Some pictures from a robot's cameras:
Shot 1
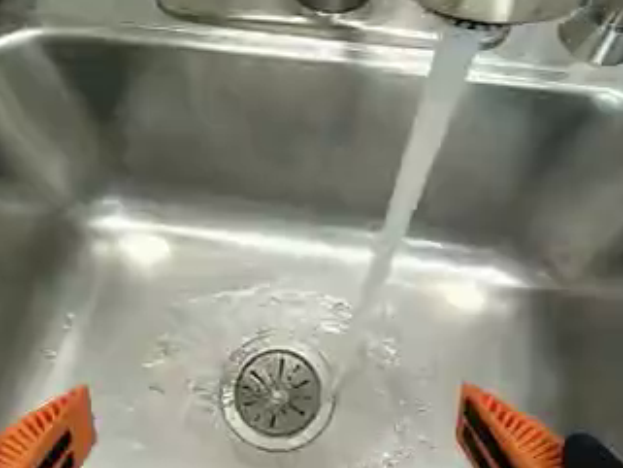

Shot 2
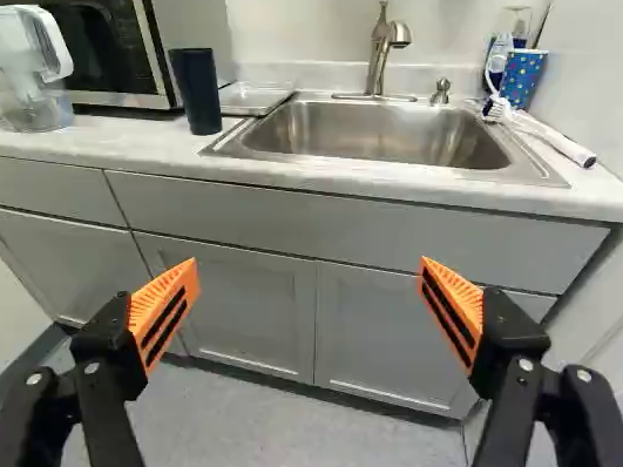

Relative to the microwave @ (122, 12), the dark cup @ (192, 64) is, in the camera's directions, 0.167 meters to the right, 0.135 meters down and 0.046 meters back.
